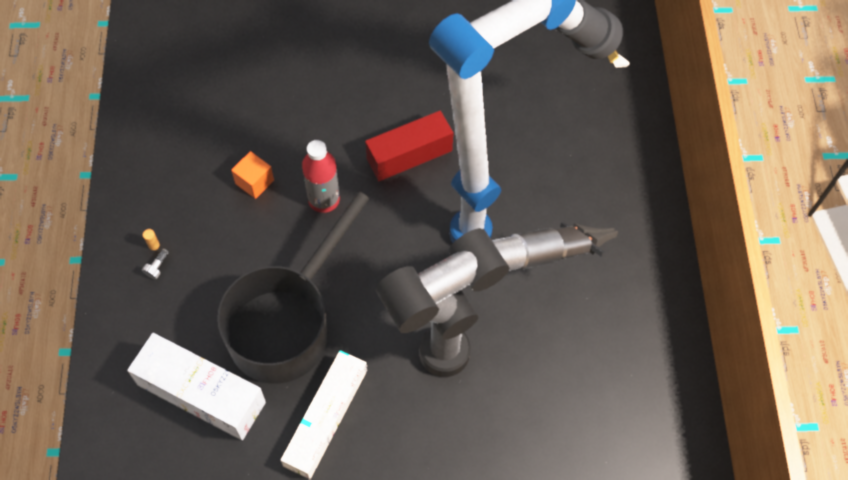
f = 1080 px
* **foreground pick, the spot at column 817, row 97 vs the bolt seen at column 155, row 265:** the bolt seen at column 155, row 265
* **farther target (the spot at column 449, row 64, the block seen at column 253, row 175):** the block seen at column 253, row 175
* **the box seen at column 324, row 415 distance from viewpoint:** 5.6 feet
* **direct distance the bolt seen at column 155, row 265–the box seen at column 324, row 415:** 1.3 feet
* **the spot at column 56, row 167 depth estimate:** 9.7 feet
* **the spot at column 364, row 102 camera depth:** 6.6 feet
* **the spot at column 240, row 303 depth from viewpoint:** 5.9 feet
